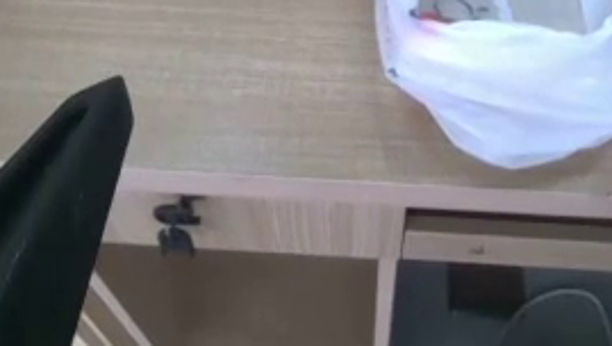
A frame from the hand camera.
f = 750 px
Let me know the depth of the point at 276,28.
0.512m
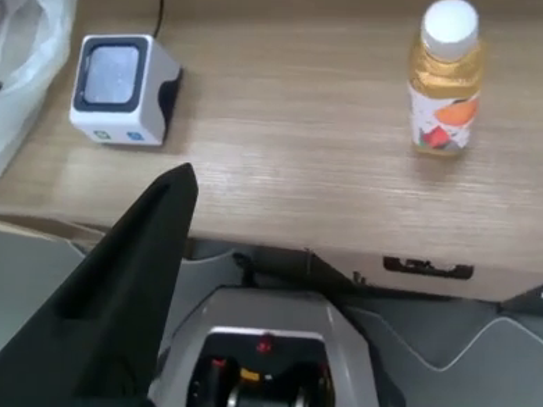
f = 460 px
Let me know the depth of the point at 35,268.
1.519m
